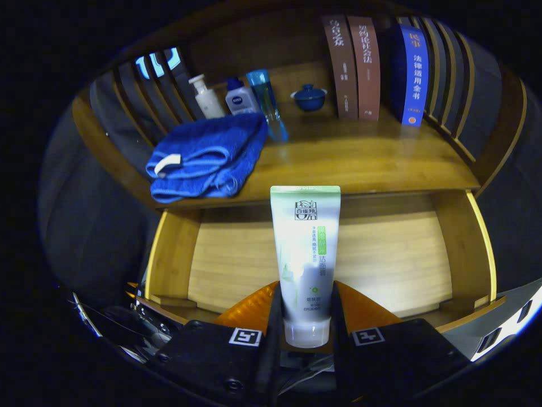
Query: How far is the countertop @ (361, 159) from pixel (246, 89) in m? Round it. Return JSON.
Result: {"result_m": 0.29}
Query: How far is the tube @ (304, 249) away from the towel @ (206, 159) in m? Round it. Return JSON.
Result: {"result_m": 0.21}
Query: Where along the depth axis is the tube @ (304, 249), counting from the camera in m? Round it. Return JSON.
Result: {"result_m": 0.11}
